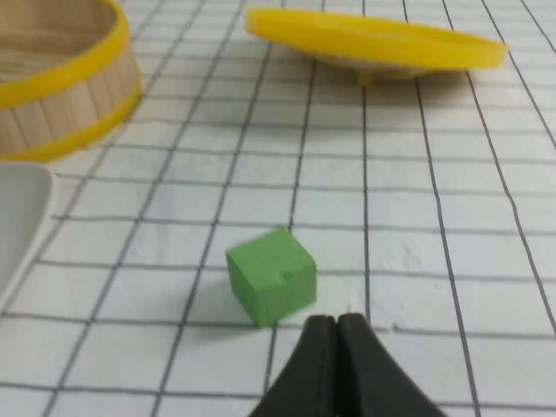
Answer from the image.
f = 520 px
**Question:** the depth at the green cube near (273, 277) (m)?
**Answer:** 0.253m

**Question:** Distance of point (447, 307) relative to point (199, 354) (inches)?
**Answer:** 5.2in

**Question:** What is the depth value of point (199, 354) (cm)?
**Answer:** 26.3cm

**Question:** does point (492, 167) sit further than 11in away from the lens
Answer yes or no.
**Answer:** yes

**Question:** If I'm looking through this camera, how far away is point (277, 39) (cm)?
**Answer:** 38.4cm

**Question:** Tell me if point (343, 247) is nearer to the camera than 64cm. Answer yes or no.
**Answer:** yes

